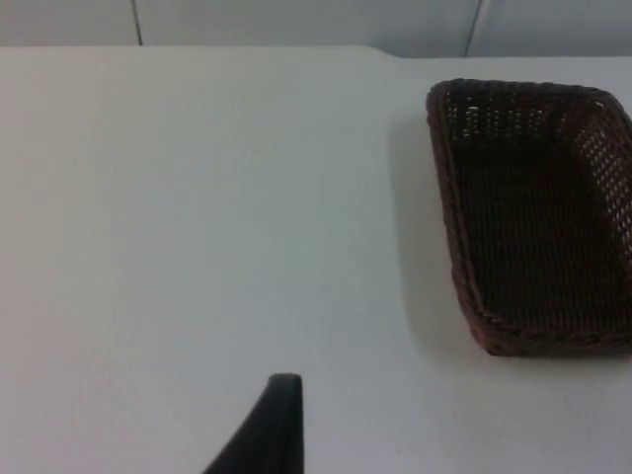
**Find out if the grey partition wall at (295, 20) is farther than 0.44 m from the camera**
yes

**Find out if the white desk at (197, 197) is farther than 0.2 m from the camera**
yes

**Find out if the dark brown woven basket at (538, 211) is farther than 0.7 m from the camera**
no

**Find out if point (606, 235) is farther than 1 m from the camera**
no

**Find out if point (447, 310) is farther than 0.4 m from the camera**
yes

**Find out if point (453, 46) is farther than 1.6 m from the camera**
no

